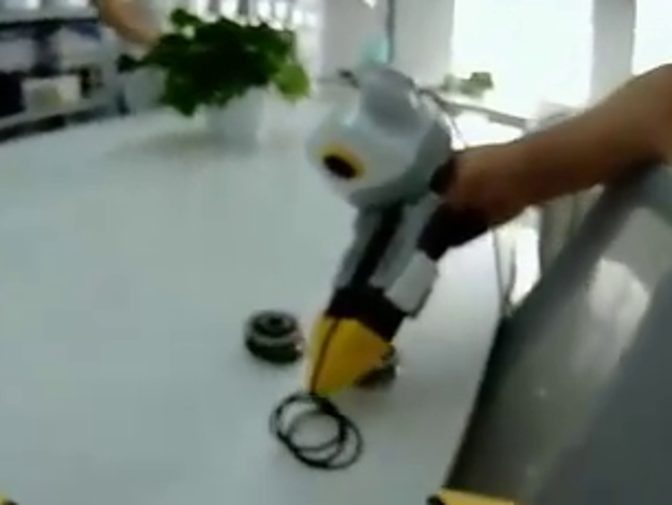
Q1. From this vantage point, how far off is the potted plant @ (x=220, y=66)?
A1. 34.2 inches

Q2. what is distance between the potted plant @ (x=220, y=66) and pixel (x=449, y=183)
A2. 28.5 inches

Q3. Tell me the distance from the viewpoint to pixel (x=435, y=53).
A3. 196.5 inches

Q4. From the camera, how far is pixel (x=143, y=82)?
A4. 53.9 inches

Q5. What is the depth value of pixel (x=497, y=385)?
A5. 13.8 inches

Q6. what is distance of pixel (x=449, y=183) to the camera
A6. 11.6 inches

